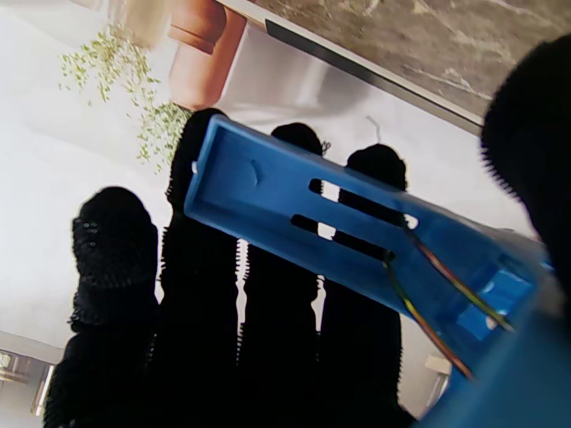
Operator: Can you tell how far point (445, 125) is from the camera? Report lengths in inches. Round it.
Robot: 24 inches
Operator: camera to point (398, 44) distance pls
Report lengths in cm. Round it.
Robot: 38 centimetres
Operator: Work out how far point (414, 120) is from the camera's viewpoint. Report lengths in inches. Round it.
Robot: 23 inches
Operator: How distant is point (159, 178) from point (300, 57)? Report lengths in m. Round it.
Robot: 0.30 metres
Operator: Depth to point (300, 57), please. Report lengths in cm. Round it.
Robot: 53 centimetres
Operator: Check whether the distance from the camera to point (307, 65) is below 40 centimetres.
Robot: no
